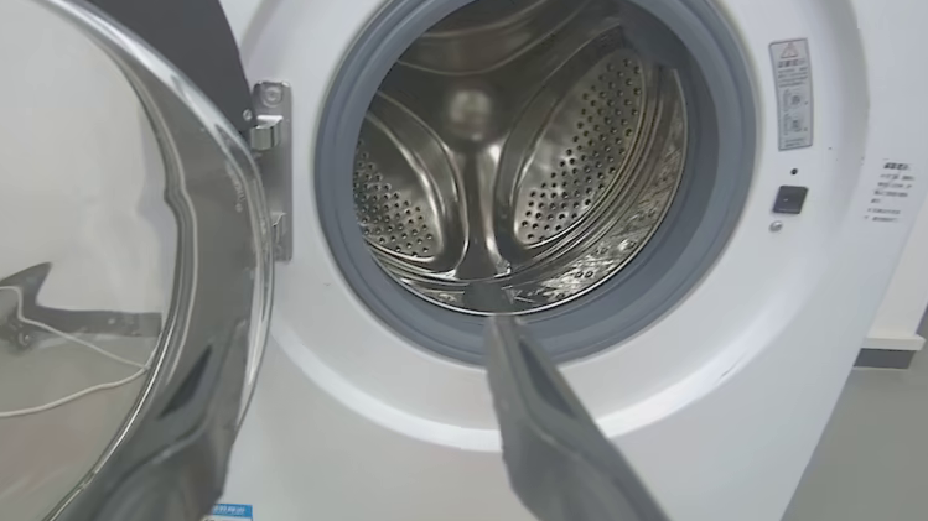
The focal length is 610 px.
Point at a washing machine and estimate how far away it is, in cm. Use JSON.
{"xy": [416, 76], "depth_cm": 80.5}
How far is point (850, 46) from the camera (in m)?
0.421
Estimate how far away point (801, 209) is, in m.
0.485
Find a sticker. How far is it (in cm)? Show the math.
Location: (792, 51)
Opposite edges: (788, 39), (798, 148)
Size in the image = √((798 - 788)² + (148 - 39)²) = 109 px
True size ≈ 8.2 cm
Depth = focal length × true size / size in the image = 610 × 8.2 / 109 = 45.9 cm
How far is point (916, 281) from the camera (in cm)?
112.0
